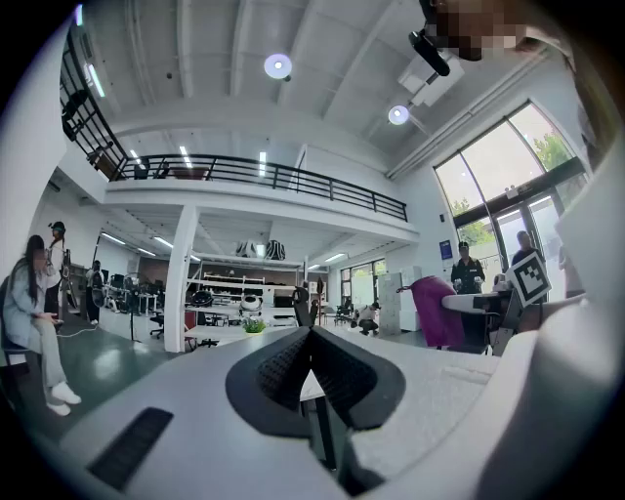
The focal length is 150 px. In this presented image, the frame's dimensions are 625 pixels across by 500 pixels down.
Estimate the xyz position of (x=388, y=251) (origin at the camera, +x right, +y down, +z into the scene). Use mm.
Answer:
(2584, 7, 4489)

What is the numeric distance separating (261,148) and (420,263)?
644.1cm

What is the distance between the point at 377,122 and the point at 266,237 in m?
4.756

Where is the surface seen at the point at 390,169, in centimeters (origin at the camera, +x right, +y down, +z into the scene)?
(272.4, -276.5, 423.0)

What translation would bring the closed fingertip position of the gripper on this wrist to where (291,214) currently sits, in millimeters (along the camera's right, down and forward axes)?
(-315, -692, 2378)

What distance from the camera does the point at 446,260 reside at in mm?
2747

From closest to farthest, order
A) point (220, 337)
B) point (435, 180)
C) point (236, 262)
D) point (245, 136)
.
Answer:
1. point (220, 337)
2. point (236, 262)
3. point (435, 180)
4. point (245, 136)

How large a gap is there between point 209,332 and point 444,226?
17.753 feet

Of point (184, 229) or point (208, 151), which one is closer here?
point (184, 229)

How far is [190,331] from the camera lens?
1.817 meters

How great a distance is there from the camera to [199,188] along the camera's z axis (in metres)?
2.005

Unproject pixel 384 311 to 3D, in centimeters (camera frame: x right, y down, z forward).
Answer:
(217.2, 173.6, 383.1)

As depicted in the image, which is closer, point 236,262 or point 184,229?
point 184,229

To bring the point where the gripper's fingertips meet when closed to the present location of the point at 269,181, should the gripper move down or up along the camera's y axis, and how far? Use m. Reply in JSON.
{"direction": "up", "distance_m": 1.510}

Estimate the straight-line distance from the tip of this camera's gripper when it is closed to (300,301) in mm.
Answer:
1297

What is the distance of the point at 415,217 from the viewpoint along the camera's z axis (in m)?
3.673

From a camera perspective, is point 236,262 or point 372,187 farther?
point 372,187

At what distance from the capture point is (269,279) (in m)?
6.489

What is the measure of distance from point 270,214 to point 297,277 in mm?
1360

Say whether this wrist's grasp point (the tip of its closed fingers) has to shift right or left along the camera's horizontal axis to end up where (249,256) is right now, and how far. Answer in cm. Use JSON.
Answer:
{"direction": "left", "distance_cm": 96.6}

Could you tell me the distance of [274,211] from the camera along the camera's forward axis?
2406mm

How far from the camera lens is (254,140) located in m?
4.317

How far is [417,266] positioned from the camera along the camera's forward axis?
334.7cm

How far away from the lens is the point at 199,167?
7.846 feet

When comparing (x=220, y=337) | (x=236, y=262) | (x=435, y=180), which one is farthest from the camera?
(x=435, y=180)

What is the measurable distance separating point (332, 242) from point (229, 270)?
4.695 metres

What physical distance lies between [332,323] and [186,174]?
6178 millimetres
